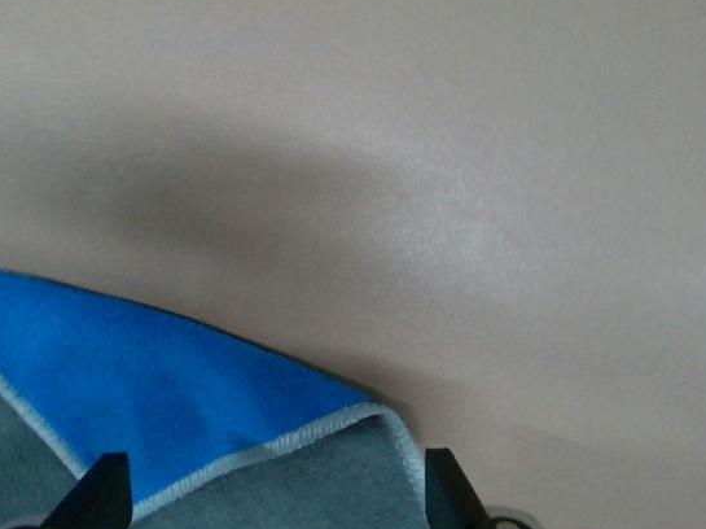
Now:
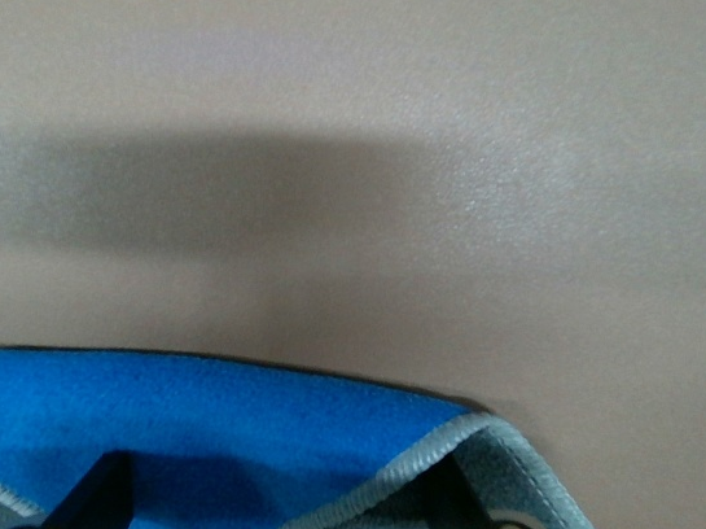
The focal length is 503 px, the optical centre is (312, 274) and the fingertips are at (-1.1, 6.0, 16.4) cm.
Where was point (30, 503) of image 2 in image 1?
[26, 402]
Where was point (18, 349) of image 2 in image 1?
[51, 282]
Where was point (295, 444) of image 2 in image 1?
[245, 397]
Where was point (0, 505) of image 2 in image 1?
[1, 398]
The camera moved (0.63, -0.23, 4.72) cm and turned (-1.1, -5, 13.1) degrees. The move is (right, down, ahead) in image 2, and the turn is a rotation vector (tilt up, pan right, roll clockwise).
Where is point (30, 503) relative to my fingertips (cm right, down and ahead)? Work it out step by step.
In image 1: (26, 402)
Lens distortion: small
With the camera's turn undone = (26, 402) rotated by (1.1, 5, -13.1) degrees = (116, 440)
Shift in x = 116 - 30 = 86 px
Pixels from centre = 116 - 312 = -196 px
Depth = (focal length * move right - pixels from centre * move ahead) / shift = (503 * 0.63 - (-196) * 4.72) / 86 = (316.89 - (-925.12)) / 86 = 1242.01 / 86 = 14.4 cm
Right of the camera ≈ -8.2 cm
Down from the camera ≈ 6.7 cm
From the fingertips = (right, down, depth) - fingertips = (-8.2, 6.7, 14.4) - (-1.1, 6.0, 16.4) = (-7.1, 0.7, -2.0) cm
Between the fingers? no
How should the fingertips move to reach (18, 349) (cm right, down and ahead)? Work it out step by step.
In image 1: (51, 282)
Lens distortion: small
With the camera's turn undone = (51, 282) rotated by (1.1, 5, -13.1) degrees = (111, 324)
Shift in x = 111 - 18 = 93 px
Pixels from centre = 111 - 312 = -201 px
Depth = (focal length * move right - pixels from centre * move ahead) / shift = (503 * 0.63 - (-201) * 4.72) / 93 = (316.89 - (-948.72)) / 93 = 1265.61 / 93 = 13.6 cm
Right of the camera = (x - centre x) * depth / focal length = (18 - 312) * 13.6 / 503 = -7.9 cm
Down from the camera = (y - centre y) * depth / focal length = (349 - 274) * 13.6 / 503 = 2.0 cm
From the fingertips = (right, down, depth) - fingertips = (-7.9, 2.0, 13.6) - (-1.1, 6.0, 16.4) = (-6.8, -4.0, -2.8) cm
Between the fingers? no
